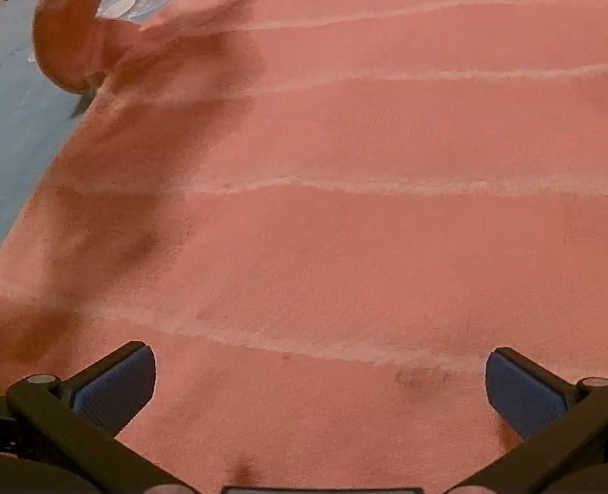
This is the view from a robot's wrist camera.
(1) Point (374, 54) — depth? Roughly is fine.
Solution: The depth is 31 cm.
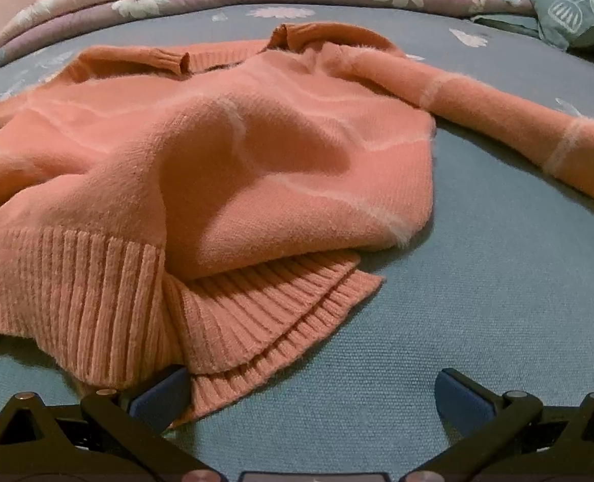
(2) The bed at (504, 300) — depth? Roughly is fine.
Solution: The depth is 17 cm.
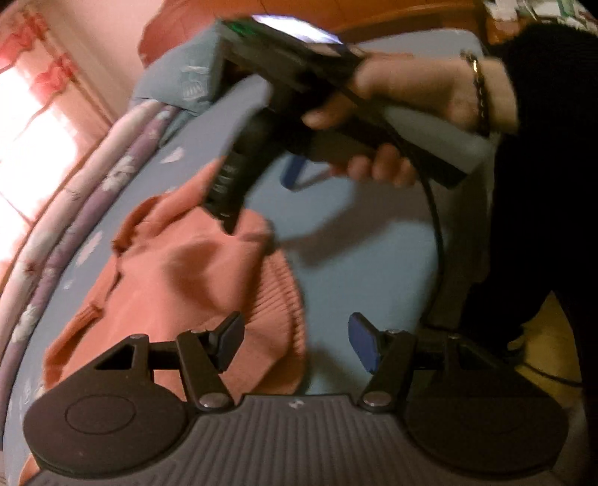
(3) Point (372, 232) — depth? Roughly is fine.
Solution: The depth is 22 cm.
